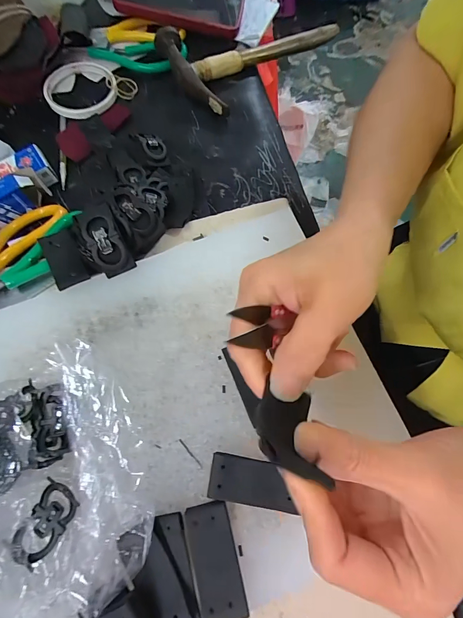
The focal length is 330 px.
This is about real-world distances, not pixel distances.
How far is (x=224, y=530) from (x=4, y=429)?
168 millimetres

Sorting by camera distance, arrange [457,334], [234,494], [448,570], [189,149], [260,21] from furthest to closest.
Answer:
[260,21]
[189,149]
[457,334]
[234,494]
[448,570]

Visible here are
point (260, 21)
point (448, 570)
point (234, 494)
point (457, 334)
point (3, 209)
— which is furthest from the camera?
point (260, 21)

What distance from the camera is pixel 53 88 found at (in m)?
0.415

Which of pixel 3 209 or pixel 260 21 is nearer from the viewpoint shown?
pixel 3 209

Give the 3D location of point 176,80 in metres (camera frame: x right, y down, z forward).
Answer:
(-0.065, -0.272, 0.388)

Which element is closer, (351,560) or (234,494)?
(351,560)

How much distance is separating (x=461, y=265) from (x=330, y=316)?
14.3 centimetres

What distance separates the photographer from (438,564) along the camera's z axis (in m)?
0.127

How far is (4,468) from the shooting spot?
22.0 cm

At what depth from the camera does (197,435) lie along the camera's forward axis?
0.759 ft

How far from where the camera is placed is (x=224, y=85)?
16.26 inches

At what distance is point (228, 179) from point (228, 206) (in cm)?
3.4

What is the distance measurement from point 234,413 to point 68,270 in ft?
0.598

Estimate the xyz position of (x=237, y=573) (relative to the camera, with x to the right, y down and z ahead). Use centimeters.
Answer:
(0.3, 15.9, 19.6)

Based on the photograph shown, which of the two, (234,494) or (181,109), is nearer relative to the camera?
(234,494)

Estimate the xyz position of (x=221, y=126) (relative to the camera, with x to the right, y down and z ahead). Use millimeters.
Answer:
(-12, -218, 389)

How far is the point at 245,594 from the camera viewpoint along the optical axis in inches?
7.66

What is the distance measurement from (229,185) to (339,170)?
1.155 m

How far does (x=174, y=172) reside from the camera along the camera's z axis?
32.5 centimetres

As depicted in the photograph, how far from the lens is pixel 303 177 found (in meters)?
1.284

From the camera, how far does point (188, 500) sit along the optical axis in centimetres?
21.7

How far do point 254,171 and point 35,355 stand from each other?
278mm
